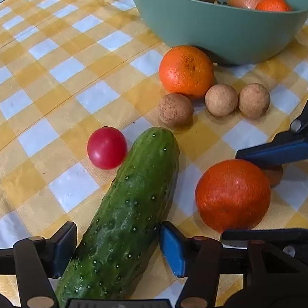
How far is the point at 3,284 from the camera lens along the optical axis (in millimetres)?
142

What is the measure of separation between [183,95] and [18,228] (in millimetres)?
160

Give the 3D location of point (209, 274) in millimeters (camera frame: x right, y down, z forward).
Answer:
(19, 38, 76)

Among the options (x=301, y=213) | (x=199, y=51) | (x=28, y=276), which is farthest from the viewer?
(x=199, y=51)

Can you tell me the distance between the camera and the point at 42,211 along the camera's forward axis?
172mm

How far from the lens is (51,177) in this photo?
18.5cm

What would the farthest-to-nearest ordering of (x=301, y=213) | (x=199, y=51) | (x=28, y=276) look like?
(x=199, y=51), (x=301, y=213), (x=28, y=276)

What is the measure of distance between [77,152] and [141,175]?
72 millimetres

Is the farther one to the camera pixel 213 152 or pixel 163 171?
pixel 213 152

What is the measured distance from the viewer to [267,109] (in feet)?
0.691

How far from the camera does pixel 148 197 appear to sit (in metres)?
0.141

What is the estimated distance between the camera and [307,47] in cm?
25.8

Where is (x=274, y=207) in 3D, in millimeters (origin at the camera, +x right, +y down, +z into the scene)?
(87, 37, 171)

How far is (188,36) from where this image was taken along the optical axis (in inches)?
7.82

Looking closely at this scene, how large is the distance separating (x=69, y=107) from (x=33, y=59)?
0.312 feet

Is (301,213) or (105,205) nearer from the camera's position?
(105,205)

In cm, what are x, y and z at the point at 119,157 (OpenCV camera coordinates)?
(-2.3, 0.2, 17.6)

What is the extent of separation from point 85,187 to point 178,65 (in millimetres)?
114

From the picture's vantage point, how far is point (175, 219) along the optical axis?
169 mm

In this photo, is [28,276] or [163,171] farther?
[163,171]

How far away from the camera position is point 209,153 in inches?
7.59

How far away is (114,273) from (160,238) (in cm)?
3.6

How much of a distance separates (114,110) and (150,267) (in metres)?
0.127
